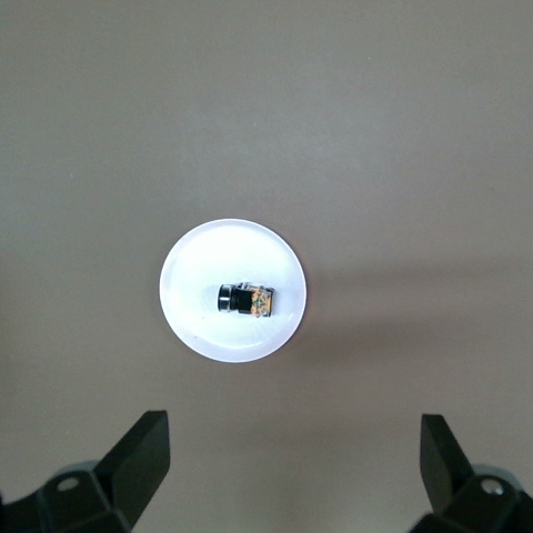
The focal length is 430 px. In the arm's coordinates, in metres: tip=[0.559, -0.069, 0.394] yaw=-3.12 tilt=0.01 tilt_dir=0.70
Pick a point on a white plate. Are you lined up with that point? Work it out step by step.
White plate: at (229, 250)
Where the gripper would land: (317, 277)
Offset right in the picture ~ -0.112 m
Offset up in the picture ~ 0.036 m
Picture right, in the arm's axes = (cos(yaw), sin(yaw)) = (cos(-3.12), sin(-3.12)) = (-1.000, -0.022)
Picture up, in the arm's axes = (-sin(yaw), cos(yaw)) = (0.022, -1.000)
Move = offset right * picture right + offset up * picture up = -0.112 * (-1.000, -0.022) + 0.036 * (0.022, -1.000) = (0.113, -0.034) m
Goal = tip + move = (0.559, -0.069) + (0.113, -0.034) = (0.672, -0.103) m
Distance to move = sqrt(0.113**2 + (-0.034)**2) = 0.118 m
Lined up (within 0.02 m)? 0.118 >= 0.02, so no
